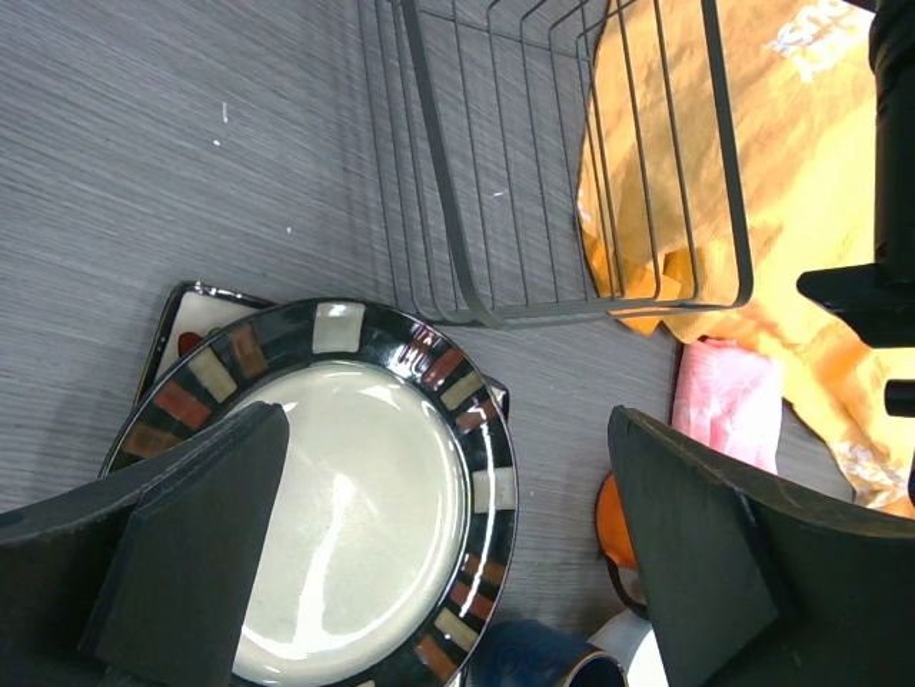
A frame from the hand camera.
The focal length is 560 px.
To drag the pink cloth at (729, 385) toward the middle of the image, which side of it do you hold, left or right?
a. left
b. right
a
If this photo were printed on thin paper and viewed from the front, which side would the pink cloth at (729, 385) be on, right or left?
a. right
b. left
a
